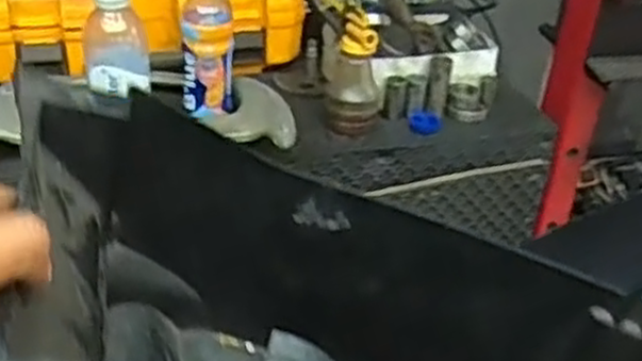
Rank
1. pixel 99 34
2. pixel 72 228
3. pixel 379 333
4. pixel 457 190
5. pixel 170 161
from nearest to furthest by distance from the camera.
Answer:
pixel 72 228, pixel 170 161, pixel 379 333, pixel 99 34, pixel 457 190

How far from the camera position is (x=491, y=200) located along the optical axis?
3.775 feet

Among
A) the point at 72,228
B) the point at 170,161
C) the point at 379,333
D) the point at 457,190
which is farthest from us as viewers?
the point at 457,190

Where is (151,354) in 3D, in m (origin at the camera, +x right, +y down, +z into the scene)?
(-0.106, 0.108, 0.510)

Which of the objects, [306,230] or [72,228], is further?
[306,230]

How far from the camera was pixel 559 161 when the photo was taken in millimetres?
1384

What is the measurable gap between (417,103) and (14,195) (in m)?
0.85

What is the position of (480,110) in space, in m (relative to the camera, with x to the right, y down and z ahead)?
(0.223, -0.097, 1.177)

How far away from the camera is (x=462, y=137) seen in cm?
112.6

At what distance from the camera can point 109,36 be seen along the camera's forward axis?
954mm

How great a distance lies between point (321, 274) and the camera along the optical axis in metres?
0.56

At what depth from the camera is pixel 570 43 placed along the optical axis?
4.364 feet

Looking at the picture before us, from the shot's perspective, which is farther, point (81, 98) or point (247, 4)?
point (247, 4)

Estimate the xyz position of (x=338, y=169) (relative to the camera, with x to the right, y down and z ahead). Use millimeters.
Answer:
(22, -13, 1074)

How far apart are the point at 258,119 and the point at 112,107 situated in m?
0.56

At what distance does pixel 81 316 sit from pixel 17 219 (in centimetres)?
8.5

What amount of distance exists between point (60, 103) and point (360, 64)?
2.279ft

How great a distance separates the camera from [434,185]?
3.613ft

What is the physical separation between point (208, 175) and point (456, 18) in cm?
79.1

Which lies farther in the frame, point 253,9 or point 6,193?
point 253,9

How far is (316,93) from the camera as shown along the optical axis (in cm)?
114.5

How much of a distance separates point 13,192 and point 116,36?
636 mm

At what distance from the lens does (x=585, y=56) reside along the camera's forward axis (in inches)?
51.07
